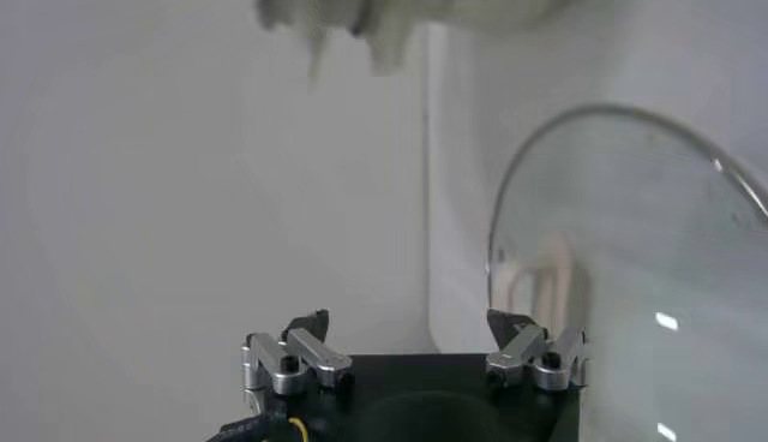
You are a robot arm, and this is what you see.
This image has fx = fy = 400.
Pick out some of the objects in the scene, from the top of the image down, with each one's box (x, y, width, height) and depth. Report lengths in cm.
- clear glass lid: [488, 106, 280, 336]; 24.8 cm
- beige plastic hook: [492, 233, 88, 103]; 32.6 cm

